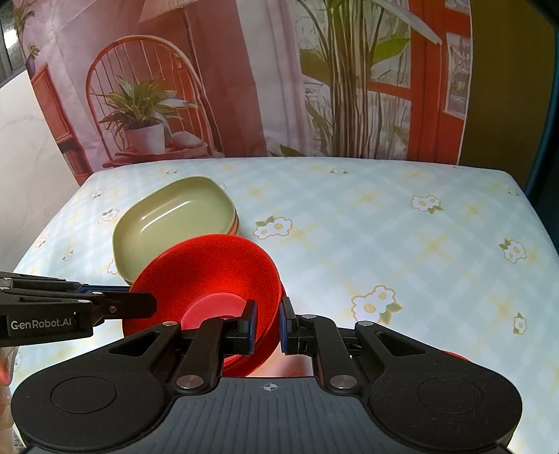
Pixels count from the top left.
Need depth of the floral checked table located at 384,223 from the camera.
Close to 28.6 cm.

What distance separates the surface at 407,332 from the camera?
19.4 cm, roughly.

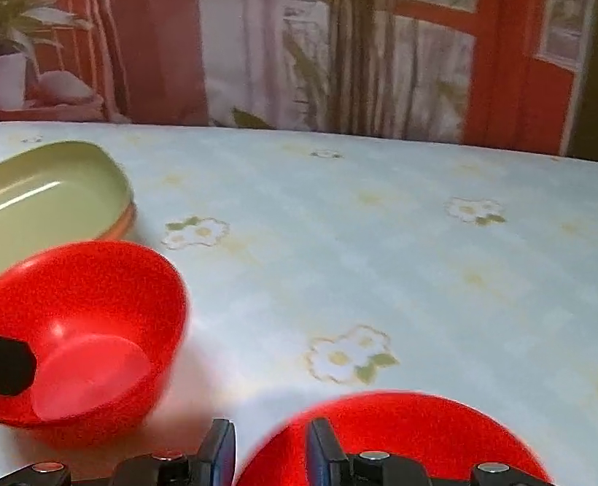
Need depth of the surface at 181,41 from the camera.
Close to 57.6 cm.

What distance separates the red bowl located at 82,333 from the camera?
28.3 cm, roughly.

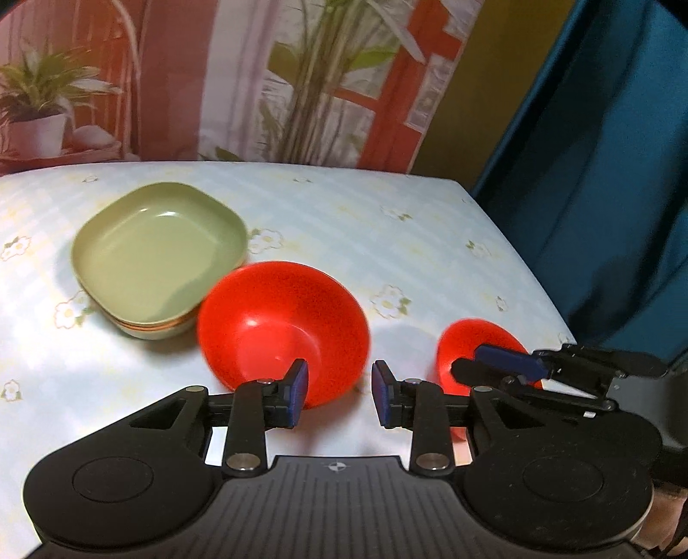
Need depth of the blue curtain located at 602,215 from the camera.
Close to 32.7 cm.

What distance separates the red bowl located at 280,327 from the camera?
26.2 cm, roughly.

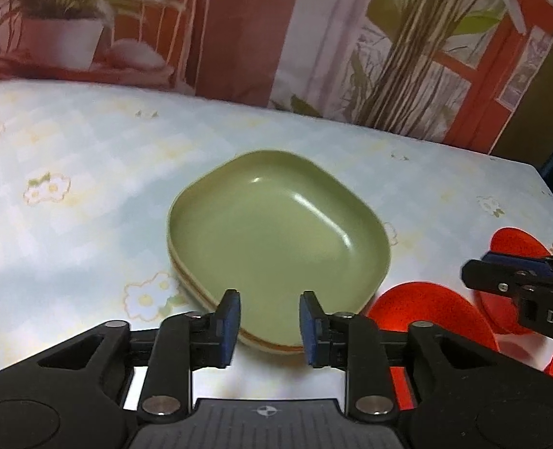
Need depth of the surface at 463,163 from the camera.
Close to 47.7 cm.

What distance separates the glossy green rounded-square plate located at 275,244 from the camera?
29.1 cm, roughly.

